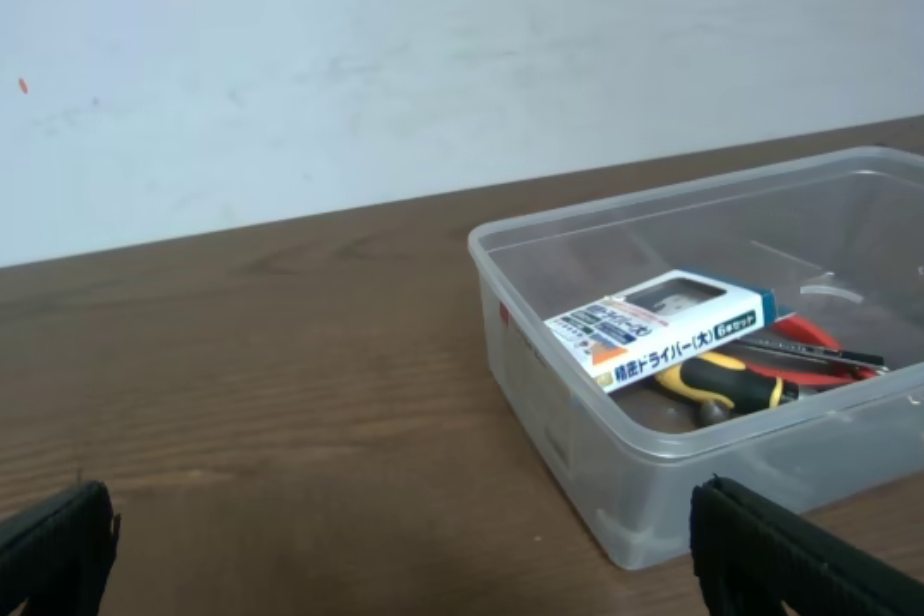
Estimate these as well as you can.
Operator: How far forward, along the gripper's axis, is the black rounded tool handle located at [708, 378] from the tips of the jaws? A rough figure will do.
Robot: 19 cm more.
Operator: Relative to my fingertips, how far to the side is the black rounded tool handle located at [708, 378]? A rough figure will do.
Robot: That's 16 cm right.
